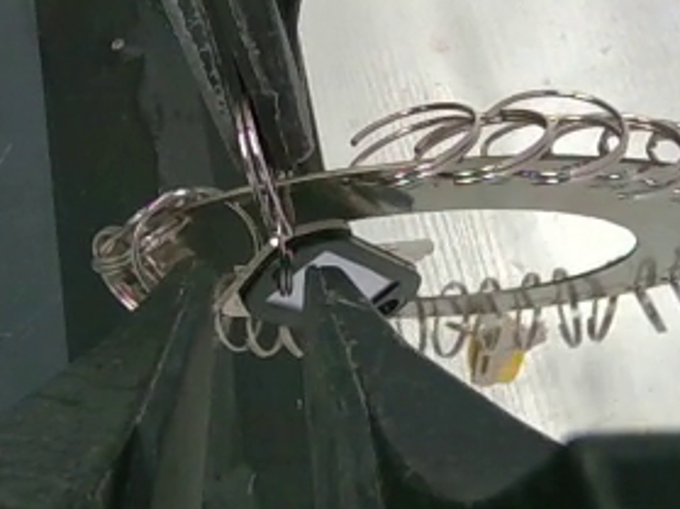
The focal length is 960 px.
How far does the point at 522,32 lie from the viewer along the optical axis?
1.359 feet

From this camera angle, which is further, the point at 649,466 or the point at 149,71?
the point at 149,71

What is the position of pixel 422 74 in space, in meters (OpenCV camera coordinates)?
(0.037, -0.082, 0.432)

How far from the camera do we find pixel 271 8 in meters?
0.139

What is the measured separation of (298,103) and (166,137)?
1.162 feet

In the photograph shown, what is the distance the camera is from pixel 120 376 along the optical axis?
98mm

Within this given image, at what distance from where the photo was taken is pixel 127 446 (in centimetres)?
8.0

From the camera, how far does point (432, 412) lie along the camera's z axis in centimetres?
9.0

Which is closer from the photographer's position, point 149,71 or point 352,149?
point 352,149

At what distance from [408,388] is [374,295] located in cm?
7.4

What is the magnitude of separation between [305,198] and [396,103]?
29.2 cm

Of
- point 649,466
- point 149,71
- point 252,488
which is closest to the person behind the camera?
point 649,466

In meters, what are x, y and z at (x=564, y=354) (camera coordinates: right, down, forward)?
(0.087, 0.038, 0.386)

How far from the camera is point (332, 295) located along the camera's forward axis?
127 mm

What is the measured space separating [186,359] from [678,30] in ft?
1.095

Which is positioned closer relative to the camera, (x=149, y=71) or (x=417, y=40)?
(x=417, y=40)

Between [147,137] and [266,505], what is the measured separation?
0.193 metres

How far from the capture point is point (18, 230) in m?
0.521

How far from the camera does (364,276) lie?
0.165 metres

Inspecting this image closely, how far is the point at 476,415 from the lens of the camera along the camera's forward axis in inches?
3.53

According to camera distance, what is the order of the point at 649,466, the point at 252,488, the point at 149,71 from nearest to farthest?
the point at 649,466 → the point at 252,488 → the point at 149,71

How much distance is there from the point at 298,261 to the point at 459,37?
0.962 ft

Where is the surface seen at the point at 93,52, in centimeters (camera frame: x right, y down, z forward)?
(-13.7, -11.2, 51.7)
